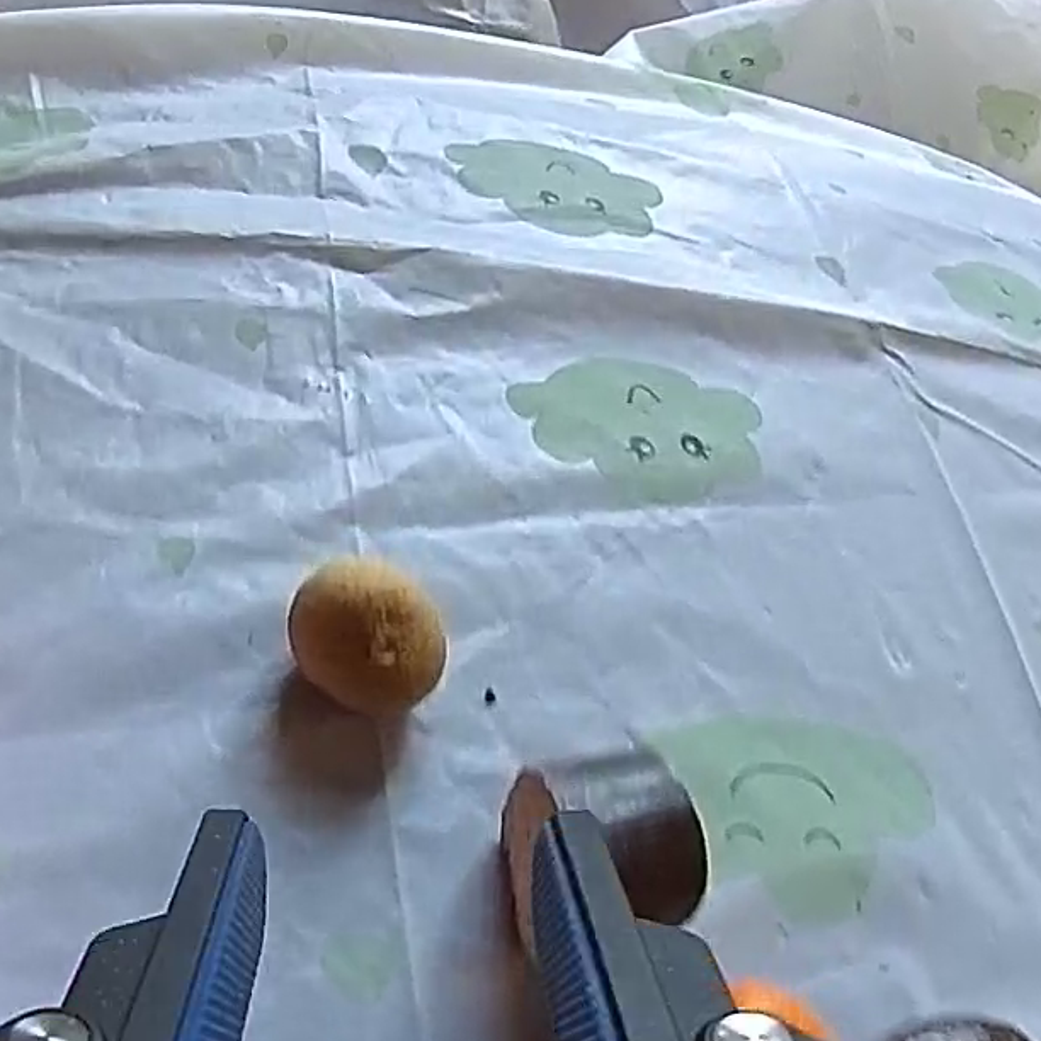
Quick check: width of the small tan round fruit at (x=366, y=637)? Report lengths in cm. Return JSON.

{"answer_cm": 2.9}

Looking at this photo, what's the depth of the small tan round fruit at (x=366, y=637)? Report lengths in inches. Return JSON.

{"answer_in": 6.9}

